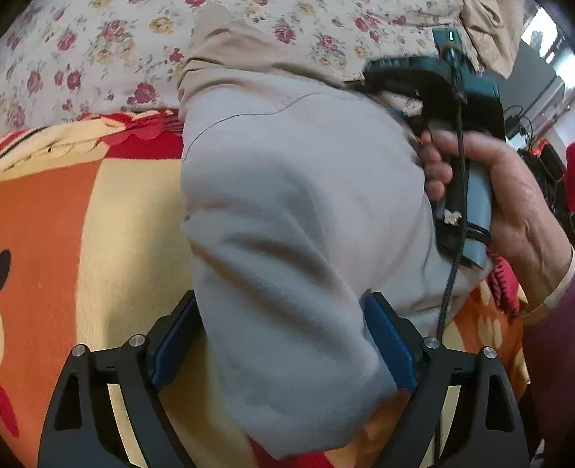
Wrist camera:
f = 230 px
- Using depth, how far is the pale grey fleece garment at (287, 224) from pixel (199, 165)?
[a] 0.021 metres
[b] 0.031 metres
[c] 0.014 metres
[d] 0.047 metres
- d
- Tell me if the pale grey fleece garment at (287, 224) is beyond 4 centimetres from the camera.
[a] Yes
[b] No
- a
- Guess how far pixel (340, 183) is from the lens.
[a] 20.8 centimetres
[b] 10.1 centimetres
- b
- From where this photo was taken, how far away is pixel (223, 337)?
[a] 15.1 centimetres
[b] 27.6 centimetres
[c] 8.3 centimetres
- c
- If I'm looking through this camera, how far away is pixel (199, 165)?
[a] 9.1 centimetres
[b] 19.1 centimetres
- a
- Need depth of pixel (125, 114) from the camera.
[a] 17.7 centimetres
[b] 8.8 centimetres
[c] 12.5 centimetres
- a
